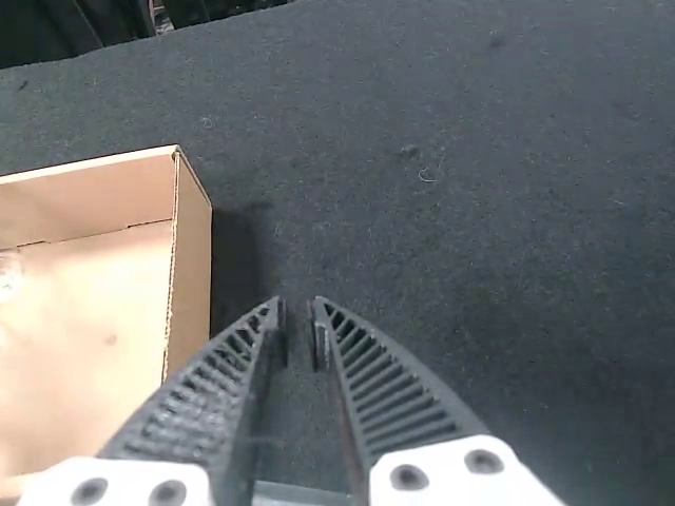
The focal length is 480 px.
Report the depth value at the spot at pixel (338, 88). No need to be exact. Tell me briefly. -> Roughly 303 mm from the viewpoint.
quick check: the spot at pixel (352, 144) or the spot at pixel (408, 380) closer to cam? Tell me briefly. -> It looks like the spot at pixel (408, 380) is nearer.
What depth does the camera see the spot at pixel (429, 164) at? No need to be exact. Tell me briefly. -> 263 mm or so.
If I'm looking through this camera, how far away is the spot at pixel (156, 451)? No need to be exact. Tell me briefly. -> 81 mm, roughly.
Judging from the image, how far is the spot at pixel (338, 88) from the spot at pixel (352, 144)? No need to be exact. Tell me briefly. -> 49 mm or so.
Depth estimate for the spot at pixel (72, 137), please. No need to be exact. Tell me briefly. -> 316 mm.
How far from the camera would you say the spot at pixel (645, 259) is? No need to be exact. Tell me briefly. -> Maybe 218 mm.
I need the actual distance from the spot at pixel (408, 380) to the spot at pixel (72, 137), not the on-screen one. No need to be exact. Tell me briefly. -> My estimate is 303 mm.
